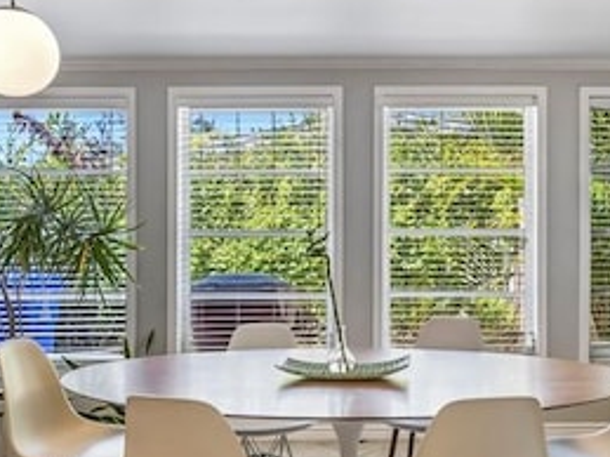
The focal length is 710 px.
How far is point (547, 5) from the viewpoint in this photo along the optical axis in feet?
11.4

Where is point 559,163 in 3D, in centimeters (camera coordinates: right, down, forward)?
(168, -43, 452)

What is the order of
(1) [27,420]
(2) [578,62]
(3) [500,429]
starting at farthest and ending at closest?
(2) [578,62], (1) [27,420], (3) [500,429]

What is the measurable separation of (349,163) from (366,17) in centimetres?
113

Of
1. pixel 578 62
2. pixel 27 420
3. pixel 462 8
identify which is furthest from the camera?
pixel 578 62

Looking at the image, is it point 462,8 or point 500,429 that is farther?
point 462,8

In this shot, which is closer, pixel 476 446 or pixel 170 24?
pixel 476 446

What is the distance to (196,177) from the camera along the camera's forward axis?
4732mm

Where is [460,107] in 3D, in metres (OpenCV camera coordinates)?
(1.04, -0.80, 4.60)

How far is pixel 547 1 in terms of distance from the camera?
134 inches

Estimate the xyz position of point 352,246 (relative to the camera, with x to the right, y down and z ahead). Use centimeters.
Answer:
(32, 12, 461)

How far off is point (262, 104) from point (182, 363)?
223cm

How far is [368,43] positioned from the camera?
4210 millimetres

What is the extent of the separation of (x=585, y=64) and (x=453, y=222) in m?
1.33

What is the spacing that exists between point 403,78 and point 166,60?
154 centimetres

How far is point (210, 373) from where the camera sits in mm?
2686

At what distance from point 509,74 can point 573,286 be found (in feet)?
4.77

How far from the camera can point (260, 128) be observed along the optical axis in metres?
4.69

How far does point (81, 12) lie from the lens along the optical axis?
3.76 meters

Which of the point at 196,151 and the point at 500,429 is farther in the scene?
the point at 196,151

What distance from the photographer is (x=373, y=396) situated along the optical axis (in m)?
2.24

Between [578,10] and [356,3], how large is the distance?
114 centimetres

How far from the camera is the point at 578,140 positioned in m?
4.50
